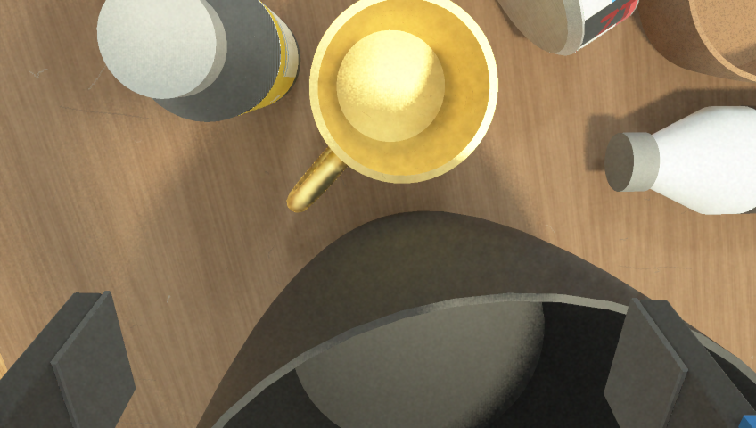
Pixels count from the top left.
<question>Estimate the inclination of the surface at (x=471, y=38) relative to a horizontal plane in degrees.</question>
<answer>85</answer>
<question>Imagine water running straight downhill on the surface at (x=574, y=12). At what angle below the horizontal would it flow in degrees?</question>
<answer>56</answer>
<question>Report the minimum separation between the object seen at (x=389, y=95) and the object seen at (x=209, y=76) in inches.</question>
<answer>0.4</answer>
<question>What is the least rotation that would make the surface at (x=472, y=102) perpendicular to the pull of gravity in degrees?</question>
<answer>85</answer>
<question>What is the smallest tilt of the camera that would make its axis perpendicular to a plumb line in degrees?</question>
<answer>75</answer>
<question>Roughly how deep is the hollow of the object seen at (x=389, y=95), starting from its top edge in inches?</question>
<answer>2.7</answer>
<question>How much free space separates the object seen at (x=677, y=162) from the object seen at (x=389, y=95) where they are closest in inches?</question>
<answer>3.2</answer>
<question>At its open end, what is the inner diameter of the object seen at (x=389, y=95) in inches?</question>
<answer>2.7</answer>
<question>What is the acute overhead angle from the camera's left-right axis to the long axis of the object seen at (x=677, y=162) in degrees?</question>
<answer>0</answer>
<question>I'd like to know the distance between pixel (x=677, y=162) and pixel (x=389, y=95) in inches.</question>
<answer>5.7</answer>
